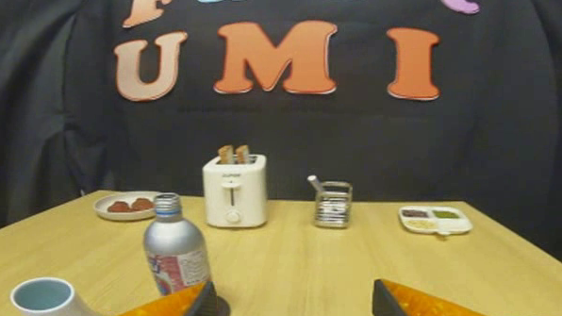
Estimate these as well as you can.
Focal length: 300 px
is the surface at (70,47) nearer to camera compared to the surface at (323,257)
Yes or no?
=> No.
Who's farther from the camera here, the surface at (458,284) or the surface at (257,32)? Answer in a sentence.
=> The surface at (257,32) lies farther out.
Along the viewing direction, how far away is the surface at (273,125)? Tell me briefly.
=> 91.3cm from the camera.
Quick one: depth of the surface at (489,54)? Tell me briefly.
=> About 76.0cm from the camera.
